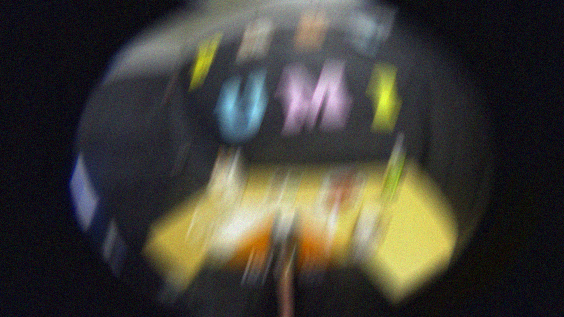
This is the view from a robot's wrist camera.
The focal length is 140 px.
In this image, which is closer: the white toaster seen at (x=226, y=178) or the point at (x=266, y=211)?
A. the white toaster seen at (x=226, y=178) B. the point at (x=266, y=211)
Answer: B. the point at (x=266, y=211)
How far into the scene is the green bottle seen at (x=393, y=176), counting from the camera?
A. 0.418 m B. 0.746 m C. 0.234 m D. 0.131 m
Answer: A. 0.418 m
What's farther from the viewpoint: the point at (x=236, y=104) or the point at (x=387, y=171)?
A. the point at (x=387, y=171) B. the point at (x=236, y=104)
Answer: B. the point at (x=236, y=104)
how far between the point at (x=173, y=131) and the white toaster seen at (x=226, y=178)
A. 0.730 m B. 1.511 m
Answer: A. 0.730 m
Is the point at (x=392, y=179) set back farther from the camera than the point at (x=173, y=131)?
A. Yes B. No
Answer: B. No
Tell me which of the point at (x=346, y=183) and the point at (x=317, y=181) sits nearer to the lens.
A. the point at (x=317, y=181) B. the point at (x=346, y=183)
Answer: B. the point at (x=346, y=183)
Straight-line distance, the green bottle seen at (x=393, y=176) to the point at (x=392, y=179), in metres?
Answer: 0.017 m
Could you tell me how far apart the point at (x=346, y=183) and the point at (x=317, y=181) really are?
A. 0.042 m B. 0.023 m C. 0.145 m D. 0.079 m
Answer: C. 0.145 m
